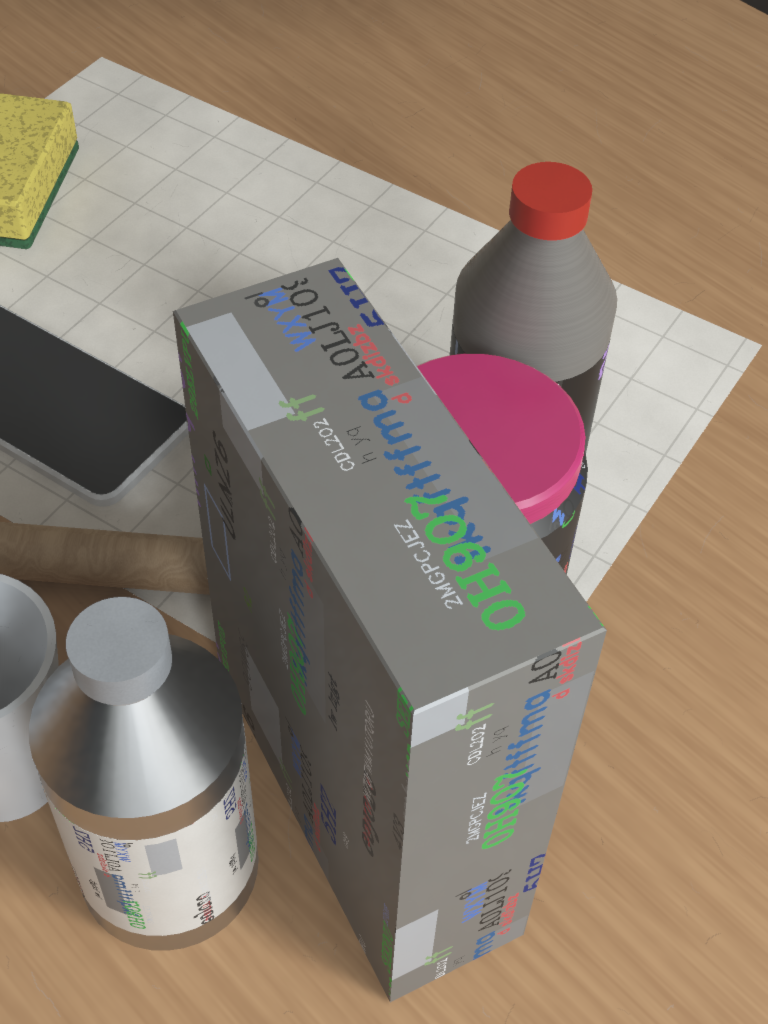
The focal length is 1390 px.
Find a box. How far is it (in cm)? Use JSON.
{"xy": [382, 619], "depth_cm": 35.7}
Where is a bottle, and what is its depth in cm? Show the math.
Location: (147, 777)
Endpoints: (42, 786), (247, 760)
Span in the image = √((247 − 42)² + (786 − 760)²) = 207 px
True span ≈ 6.6 cm
Depth = focal length × true span ÷ span in the image = 1390 × 6.6 ÷ 207 = 44.3 cm
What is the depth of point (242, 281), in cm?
74.0
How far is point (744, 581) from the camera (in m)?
0.627
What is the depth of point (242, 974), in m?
0.511
